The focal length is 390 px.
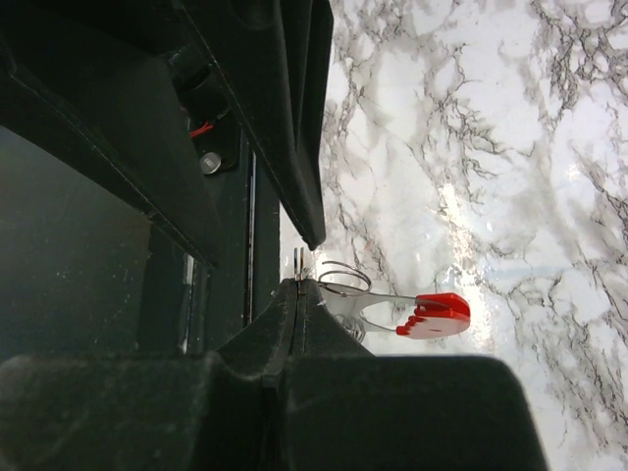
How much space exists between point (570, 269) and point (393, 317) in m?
0.150

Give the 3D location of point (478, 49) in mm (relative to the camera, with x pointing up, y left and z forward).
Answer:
(206, -178, 419)

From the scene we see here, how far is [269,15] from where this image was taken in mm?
75

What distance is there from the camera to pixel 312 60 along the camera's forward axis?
12.6 centimetres

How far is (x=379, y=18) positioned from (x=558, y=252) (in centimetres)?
35.0

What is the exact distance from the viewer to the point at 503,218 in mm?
344

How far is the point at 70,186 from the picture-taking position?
0.526 meters

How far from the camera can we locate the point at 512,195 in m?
0.349

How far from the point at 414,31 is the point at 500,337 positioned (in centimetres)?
35.6

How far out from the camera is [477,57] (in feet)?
1.363

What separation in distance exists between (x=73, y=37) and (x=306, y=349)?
0.093 metres

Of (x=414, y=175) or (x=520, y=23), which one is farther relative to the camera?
(x=520, y=23)

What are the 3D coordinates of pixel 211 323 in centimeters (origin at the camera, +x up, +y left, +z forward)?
(-8.7, 10.6, 38.9)

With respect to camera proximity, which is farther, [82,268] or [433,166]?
[82,268]

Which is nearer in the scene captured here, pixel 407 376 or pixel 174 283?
pixel 407 376

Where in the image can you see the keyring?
(438, 315)

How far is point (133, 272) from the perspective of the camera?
439 mm

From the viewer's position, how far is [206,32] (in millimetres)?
76
